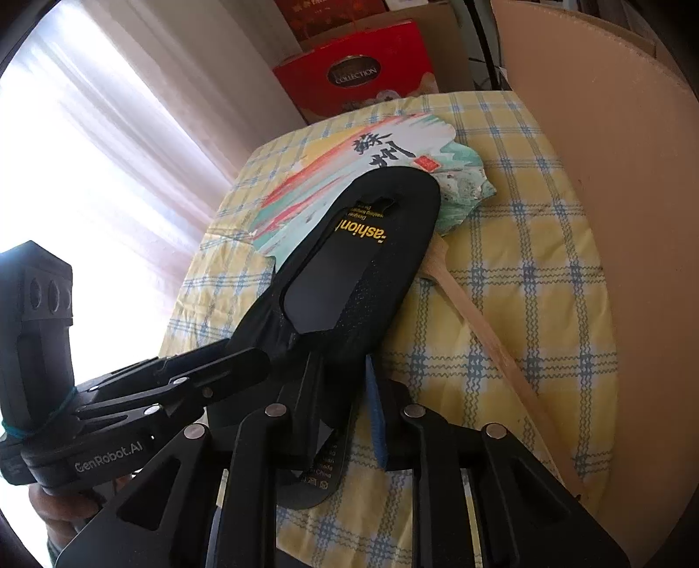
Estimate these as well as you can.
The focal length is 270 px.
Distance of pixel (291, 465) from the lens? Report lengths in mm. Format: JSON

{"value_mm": 65}

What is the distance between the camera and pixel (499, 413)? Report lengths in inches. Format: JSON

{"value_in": 3.7}

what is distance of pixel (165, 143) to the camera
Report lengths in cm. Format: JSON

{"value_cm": 29.0}

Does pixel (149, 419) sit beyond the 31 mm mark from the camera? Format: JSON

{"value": true}

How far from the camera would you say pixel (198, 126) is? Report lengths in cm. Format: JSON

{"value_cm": 28.6}

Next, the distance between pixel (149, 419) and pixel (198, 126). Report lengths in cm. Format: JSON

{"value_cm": 37.6}

